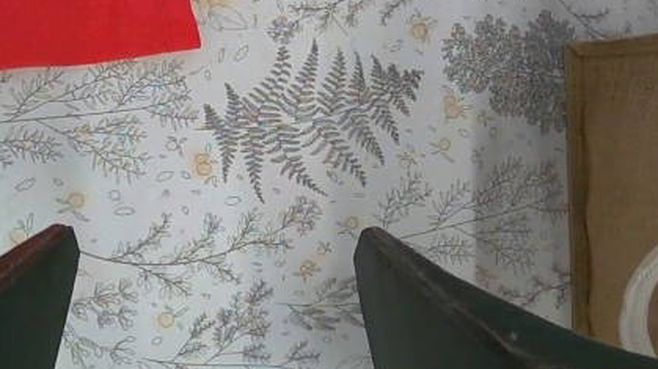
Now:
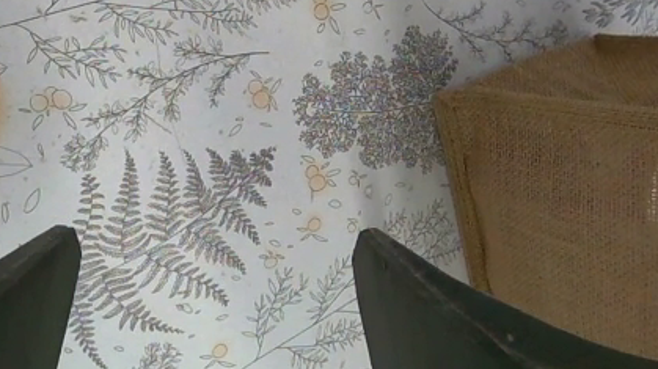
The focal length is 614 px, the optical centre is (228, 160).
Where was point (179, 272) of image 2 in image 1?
[334, 145]
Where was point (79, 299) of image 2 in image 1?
[257, 139]
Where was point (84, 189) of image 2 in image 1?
[278, 56]
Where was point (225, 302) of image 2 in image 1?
[363, 183]
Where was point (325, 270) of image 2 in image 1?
[448, 187]
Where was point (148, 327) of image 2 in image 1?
[301, 181]
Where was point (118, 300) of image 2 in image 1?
[284, 151]
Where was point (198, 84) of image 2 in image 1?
[374, 5]
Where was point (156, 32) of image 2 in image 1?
out of view
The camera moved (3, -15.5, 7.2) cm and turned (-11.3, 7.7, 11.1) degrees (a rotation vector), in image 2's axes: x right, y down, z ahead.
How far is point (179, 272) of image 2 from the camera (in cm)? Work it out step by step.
Same point in image 1: (334, 145)
Lens distortion: small
Without the rotation = (334, 145) rotated by (11.3, -7.7, -11.1) degrees = (236, 11)
Disparity in y = 11 - 272 = -261 px
Pixels from centre = 11 - 160 = -149 px
Depth = (focal length × move down - pixels from centre × move ahead) / disparity = (614 × (-15.5) - (-149) × 7.2) / (-261) = (-9517 - (-1072.8)) / (-261) = -8444.2 / (-261) = 32.4 cm
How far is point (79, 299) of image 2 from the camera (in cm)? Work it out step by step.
Same point in image 1: (257, 139)
Lens distortion: small
Without the rotation = (257, 139) rotated by (11.3, -7.7, -11.1) degrees = (157, 18)
Disparity in y = 18 - 299 = -281 px
Pixels from centre = 18 - 160 = -142 px
Depth = (focal length × move down - pixels from centre × move ahead) / disparity = (614 × (-15.5) - (-142) × 7.2) / (-281) = (-9517 - (-1022.4)) / (-281) = -8494.6 / (-281) = 30.2 cm
